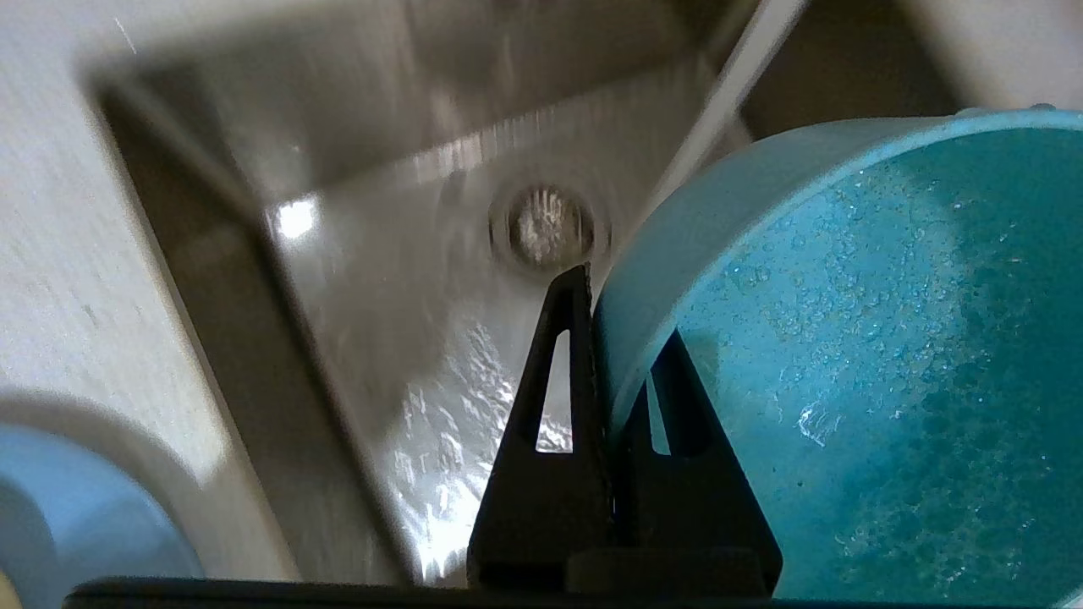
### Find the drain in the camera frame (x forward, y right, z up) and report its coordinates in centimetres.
(52.9, 0.5, 8.8)

